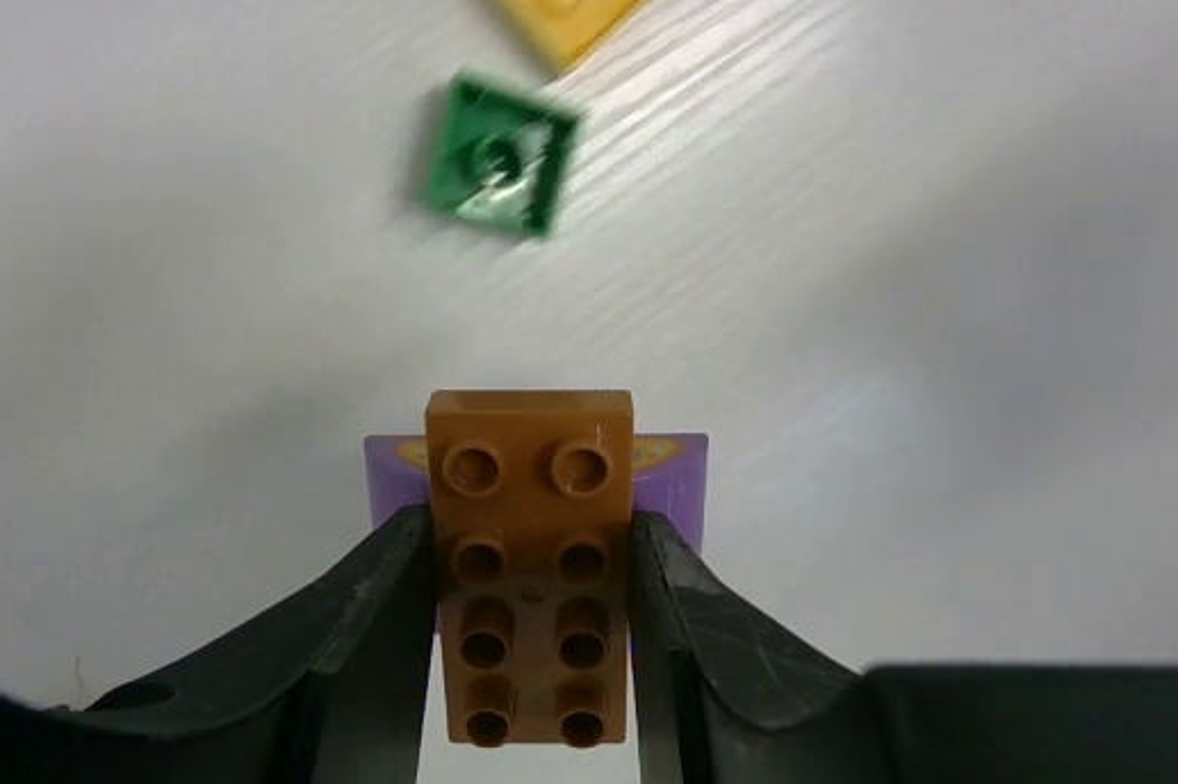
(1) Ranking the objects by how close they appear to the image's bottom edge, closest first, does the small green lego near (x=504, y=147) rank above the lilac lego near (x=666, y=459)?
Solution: No
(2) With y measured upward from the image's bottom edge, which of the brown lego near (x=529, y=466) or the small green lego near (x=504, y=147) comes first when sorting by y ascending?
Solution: The brown lego
